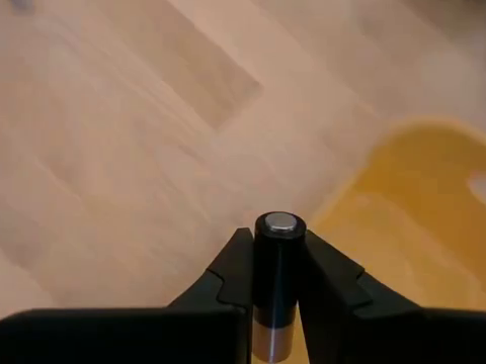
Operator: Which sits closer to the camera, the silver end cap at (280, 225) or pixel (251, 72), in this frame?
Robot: silver end cap at (280, 225)
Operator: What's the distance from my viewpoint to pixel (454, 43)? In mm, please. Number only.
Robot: 257
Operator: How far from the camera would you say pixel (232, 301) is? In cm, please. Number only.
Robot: 6.1
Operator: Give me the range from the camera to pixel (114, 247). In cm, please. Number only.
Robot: 19.5
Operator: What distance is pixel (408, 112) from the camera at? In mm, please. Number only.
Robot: 237
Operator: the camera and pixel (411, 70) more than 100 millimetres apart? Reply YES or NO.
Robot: YES.
